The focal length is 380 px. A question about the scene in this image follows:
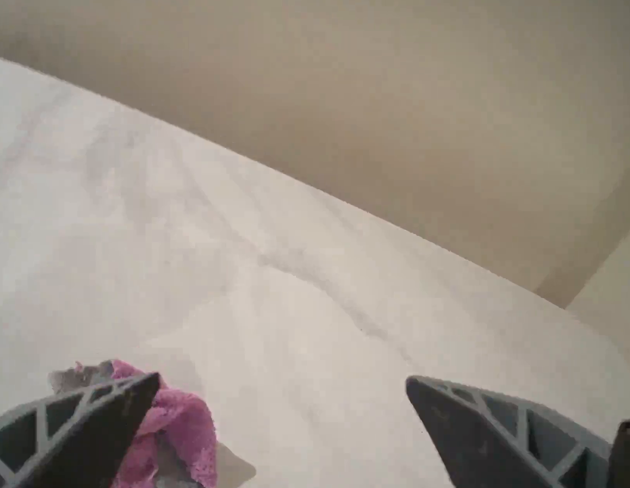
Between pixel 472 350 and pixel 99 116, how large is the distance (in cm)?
74.8

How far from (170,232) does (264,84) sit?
1.767 feet

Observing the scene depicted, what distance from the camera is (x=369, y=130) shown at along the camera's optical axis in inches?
34.42

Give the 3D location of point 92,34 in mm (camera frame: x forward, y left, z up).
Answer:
(851, 543, 527)

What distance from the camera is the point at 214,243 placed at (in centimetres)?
47.2

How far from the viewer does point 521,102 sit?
2.630 feet

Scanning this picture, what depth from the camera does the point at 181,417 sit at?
22.8 centimetres

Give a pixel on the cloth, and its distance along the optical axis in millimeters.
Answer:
[174, 432], 228 millimeters

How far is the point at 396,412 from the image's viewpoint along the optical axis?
1.164 feet

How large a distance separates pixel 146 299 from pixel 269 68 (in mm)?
670

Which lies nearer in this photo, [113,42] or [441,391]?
[441,391]

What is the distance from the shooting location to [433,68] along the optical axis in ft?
2.619

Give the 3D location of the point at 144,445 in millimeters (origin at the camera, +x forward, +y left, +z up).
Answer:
(212, 106, -125)

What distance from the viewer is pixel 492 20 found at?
29.14 inches

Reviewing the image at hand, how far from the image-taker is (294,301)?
438 mm

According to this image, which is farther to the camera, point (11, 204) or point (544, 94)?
point (544, 94)

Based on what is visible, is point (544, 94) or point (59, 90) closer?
point (59, 90)

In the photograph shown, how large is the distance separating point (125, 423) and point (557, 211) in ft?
3.379
